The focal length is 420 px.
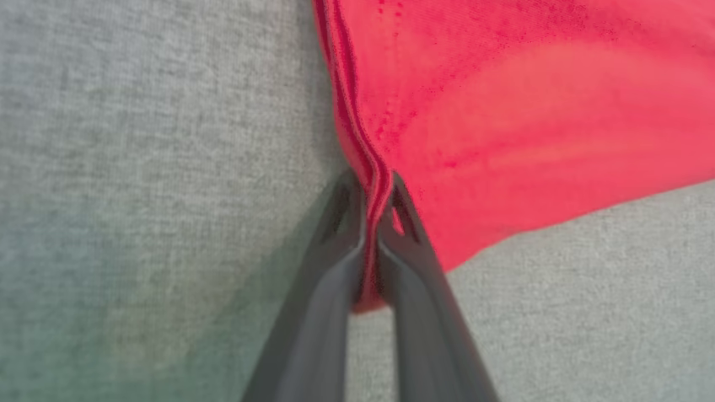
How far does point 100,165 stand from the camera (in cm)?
7.7

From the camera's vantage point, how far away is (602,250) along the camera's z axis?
0.150m

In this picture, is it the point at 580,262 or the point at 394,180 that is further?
the point at 580,262

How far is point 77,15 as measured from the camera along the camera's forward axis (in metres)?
0.073

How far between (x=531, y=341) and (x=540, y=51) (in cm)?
9.5

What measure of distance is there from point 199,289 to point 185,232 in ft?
0.040

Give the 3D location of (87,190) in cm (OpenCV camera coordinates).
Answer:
(-5.1, -0.2, 7.6)

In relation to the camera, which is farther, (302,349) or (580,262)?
(580,262)

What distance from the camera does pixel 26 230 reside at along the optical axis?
0.236 ft

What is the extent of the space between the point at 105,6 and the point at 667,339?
0.229 meters

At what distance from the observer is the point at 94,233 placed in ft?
0.253

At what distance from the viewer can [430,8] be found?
0.360ft

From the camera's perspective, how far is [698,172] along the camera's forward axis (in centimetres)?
18.2

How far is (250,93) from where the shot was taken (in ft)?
0.293

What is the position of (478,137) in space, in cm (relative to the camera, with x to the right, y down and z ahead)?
(3.5, -1.9, 11.9)

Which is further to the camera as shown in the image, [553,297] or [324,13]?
[553,297]

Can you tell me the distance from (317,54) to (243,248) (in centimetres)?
4.9

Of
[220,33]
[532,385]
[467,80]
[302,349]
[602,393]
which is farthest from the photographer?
[602,393]

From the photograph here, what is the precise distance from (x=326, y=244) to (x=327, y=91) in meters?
0.039

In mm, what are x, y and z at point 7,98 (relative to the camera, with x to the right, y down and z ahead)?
(-62, -18, 69)

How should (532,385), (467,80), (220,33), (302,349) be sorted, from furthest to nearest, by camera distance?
(532,385)
(467,80)
(220,33)
(302,349)

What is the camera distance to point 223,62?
3.39 inches
